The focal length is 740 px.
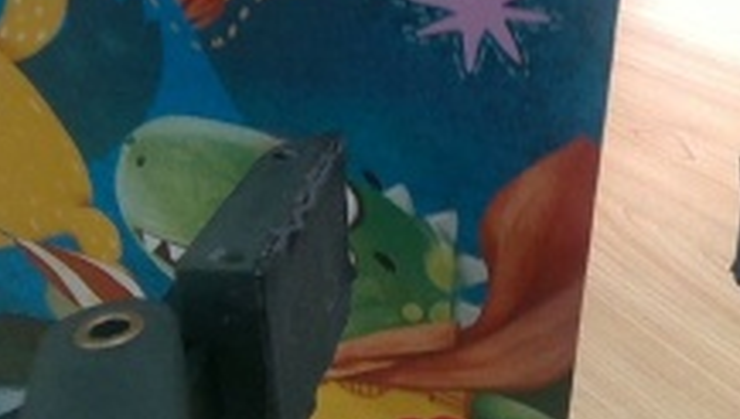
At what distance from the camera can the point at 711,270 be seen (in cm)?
26.1

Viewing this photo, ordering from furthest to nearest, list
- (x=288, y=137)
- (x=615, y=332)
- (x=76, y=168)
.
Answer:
1. (x=615, y=332)
2. (x=76, y=168)
3. (x=288, y=137)

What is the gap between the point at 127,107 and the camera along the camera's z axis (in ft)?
0.49

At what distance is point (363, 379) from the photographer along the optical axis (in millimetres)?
165

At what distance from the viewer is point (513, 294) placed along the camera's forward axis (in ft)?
0.46

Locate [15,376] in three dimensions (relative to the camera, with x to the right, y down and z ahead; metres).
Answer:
(-0.087, 0.041, 0.204)

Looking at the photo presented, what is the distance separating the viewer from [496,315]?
0.14 metres

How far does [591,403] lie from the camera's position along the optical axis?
0.23 meters

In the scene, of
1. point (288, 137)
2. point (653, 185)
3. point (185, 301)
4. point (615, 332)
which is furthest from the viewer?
point (653, 185)

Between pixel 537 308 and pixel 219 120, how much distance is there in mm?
70

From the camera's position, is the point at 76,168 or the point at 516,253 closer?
the point at 516,253

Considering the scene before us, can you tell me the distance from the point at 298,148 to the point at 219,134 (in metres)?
0.05

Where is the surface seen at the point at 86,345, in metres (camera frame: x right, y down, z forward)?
(-0.023, 0.011, 0.066)

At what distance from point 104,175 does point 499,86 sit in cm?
8.6

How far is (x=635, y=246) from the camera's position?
274 mm

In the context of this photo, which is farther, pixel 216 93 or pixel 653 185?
pixel 653 185

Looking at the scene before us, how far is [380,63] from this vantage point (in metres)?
0.12

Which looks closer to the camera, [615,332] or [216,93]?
[216,93]

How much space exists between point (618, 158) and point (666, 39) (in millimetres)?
124

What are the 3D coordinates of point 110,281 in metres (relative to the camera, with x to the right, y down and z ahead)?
(-0.056, 0.015, 0.176)

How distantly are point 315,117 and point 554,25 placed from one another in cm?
4.6

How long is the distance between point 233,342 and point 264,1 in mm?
73

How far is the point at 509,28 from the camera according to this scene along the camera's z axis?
0.376 feet
